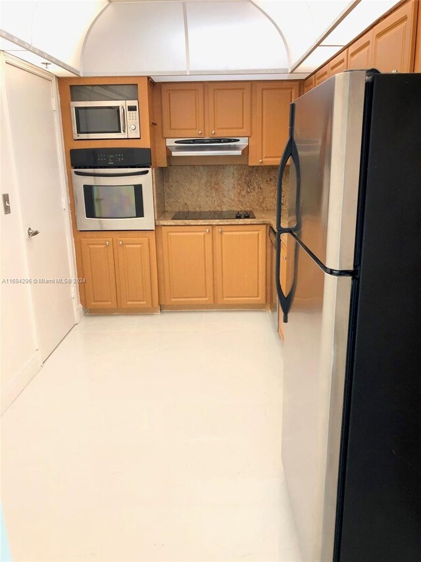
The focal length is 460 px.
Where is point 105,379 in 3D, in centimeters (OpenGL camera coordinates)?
(-73, -69, -319)

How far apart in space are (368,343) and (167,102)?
3.45 m

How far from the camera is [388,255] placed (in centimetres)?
124

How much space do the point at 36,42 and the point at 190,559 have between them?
2.99m

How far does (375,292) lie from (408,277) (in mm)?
96

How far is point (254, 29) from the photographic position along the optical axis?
374cm

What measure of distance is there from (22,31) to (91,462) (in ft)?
8.02

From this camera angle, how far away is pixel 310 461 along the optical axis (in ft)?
5.05

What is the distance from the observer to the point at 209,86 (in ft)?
13.4

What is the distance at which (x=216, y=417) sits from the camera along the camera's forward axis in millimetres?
2705

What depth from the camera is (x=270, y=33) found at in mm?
3748

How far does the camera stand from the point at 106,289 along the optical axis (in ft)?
14.2

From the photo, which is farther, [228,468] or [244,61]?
[244,61]

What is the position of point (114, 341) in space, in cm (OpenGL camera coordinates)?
(-80, -51, -384)

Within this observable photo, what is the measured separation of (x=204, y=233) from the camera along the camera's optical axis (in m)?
4.23

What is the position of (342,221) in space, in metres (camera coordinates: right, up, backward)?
(0.35, 0.16, -1.22)

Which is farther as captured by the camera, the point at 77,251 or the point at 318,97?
the point at 77,251

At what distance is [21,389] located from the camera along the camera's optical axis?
9.96 feet

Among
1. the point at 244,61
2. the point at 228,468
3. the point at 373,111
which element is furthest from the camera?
the point at 244,61

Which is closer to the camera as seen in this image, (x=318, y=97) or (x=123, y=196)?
(x=318, y=97)

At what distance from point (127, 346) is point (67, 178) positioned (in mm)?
1590

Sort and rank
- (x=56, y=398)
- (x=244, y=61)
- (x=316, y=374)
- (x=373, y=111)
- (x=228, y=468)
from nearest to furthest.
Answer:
(x=373, y=111) < (x=316, y=374) < (x=228, y=468) < (x=56, y=398) < (x=244, y=61)

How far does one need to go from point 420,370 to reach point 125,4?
141 inches
